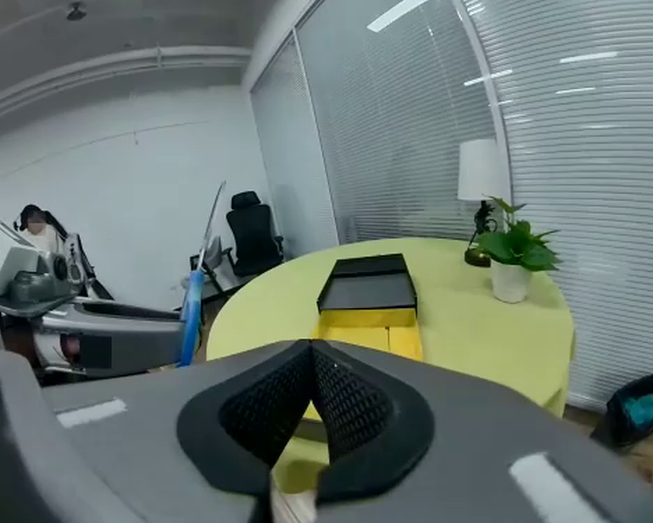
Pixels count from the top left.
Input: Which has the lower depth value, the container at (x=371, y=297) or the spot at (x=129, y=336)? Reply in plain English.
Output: The spot at (x=129, y=336).
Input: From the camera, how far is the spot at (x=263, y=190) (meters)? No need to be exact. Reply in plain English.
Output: Approximately 2.3 meters.
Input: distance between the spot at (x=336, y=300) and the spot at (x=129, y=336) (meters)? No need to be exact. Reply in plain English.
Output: It comes to 0.4 meters.
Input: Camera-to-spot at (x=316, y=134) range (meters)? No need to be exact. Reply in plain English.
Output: 1.3 meters or so.
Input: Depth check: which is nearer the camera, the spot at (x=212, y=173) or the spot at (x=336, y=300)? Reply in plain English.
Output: Pretty sure it's the spot at (x=336, y=300).
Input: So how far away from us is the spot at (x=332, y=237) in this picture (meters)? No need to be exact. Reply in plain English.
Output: 1.6 meters.
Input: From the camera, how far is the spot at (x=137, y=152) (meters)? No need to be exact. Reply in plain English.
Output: 1.5 meters, roughly.
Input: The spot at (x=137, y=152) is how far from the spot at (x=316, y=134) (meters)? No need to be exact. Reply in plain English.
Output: Looks like 1.9 meters.
